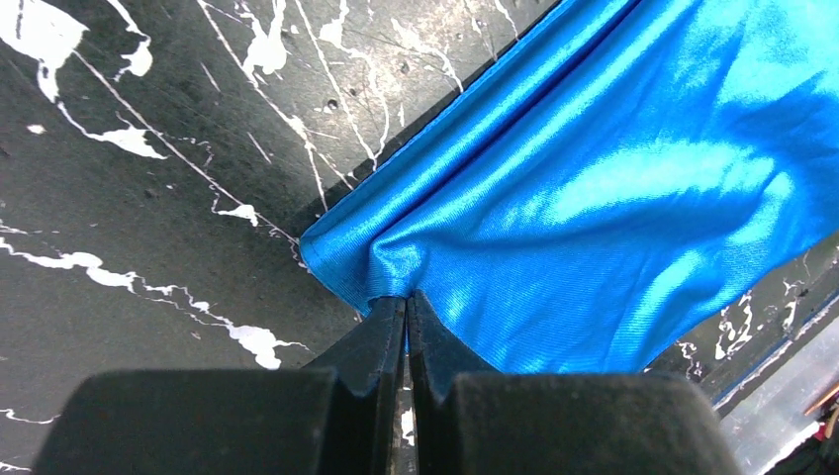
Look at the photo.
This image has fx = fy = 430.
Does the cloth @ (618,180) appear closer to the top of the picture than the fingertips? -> Yes.
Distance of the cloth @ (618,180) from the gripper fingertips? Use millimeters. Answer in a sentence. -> I'd put it at 105 mm.
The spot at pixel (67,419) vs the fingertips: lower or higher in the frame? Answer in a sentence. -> In the frame, the spot at pixel (67,419) appears lower than the fingertips.
